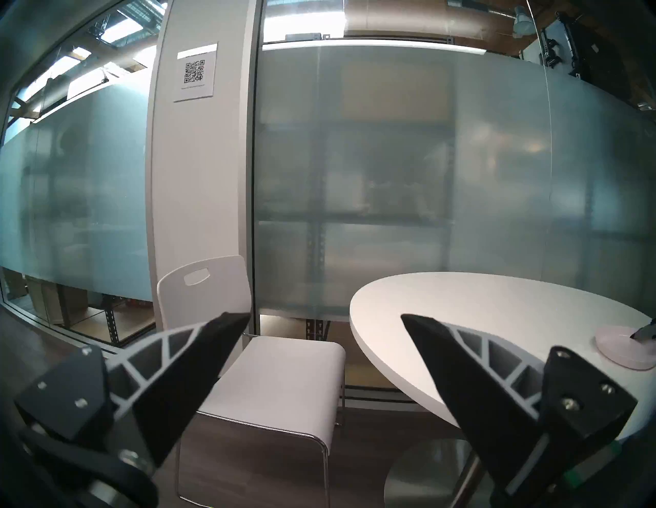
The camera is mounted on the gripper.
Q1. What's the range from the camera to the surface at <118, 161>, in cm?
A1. approx. 120.6 centimeters

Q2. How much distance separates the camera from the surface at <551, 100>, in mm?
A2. approx. 896 millimeters

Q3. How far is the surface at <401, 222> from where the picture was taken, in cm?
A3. approx. 108.7 centimeters

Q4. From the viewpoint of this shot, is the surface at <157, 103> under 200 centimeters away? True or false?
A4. true

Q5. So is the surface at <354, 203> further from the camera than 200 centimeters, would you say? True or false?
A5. false

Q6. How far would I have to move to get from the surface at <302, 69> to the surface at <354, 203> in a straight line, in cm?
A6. approx. 64.9 centimeters

